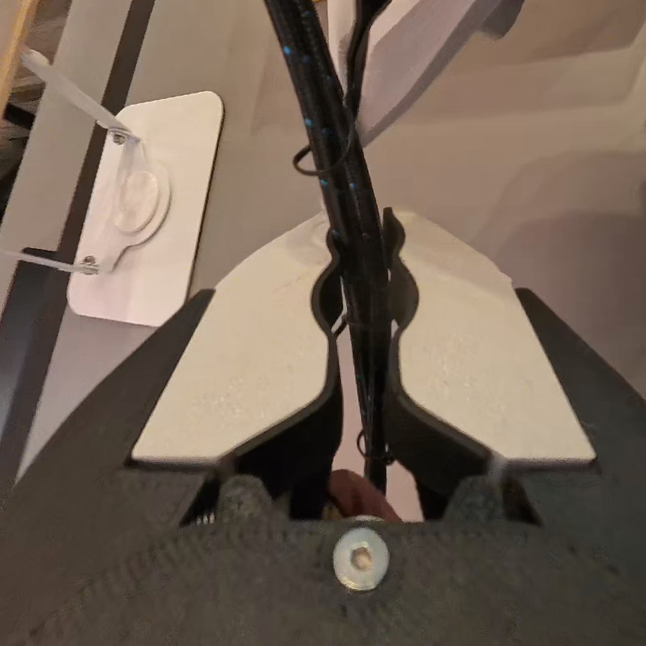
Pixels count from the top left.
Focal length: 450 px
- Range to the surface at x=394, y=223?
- About 0.111 m.
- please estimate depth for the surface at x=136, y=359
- About 0.084 m.
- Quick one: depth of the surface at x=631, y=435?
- About 0.065 m.
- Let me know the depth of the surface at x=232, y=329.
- About 0.087 m.
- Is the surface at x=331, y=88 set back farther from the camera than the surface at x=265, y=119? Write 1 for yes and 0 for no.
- 0
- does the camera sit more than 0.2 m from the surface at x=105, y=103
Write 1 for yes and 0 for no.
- 1
